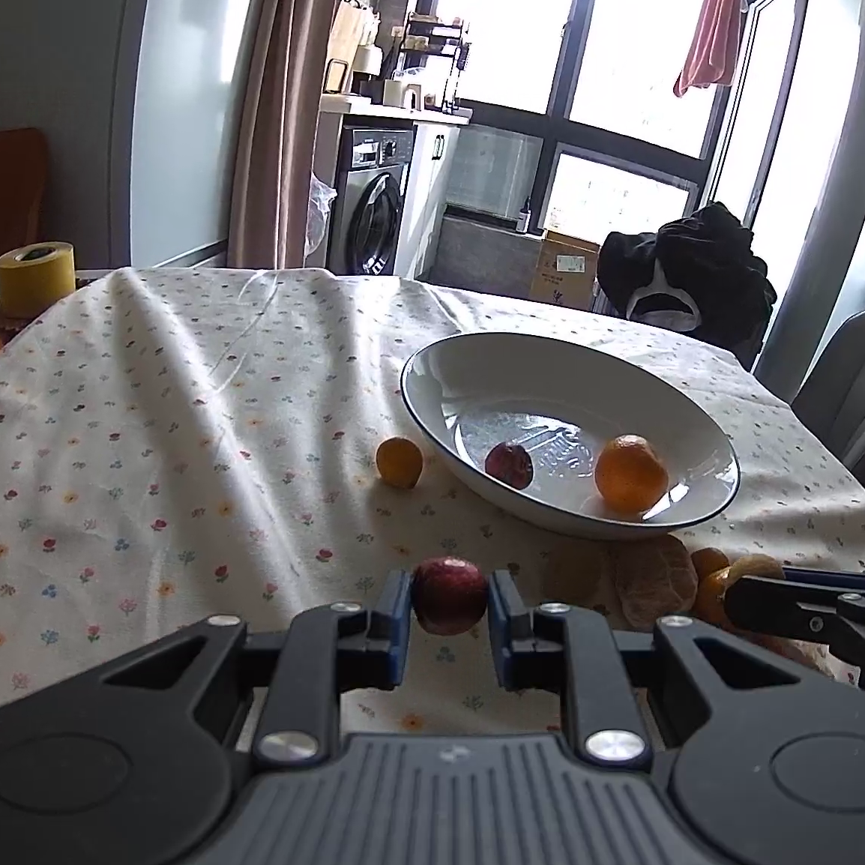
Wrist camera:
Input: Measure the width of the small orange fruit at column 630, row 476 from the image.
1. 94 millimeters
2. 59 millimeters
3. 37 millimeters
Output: 3
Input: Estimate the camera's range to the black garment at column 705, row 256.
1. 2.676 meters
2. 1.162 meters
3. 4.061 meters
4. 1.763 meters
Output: 2
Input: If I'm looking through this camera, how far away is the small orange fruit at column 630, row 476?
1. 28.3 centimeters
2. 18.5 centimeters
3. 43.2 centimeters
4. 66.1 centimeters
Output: 1
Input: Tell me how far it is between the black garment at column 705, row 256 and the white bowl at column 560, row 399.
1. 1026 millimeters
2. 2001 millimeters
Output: 1
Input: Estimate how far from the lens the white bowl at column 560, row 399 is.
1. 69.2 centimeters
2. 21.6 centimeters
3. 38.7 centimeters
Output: 3
